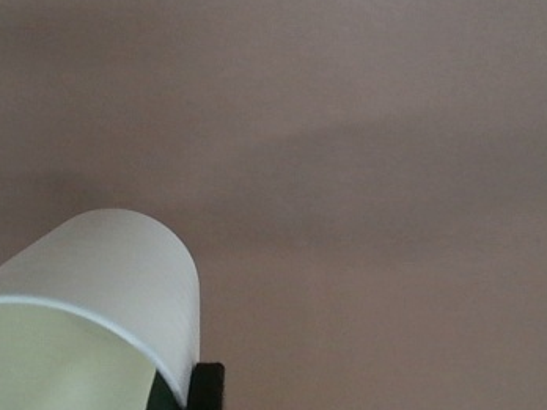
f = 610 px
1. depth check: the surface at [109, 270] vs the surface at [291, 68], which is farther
the surface at [291, 68]
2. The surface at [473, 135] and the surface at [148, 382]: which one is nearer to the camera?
the surface at [148, 382]
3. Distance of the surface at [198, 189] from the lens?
approx. 293 millimeters
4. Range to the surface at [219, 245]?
approx. 305 millimeters
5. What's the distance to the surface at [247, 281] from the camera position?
approx. 315 millimeters
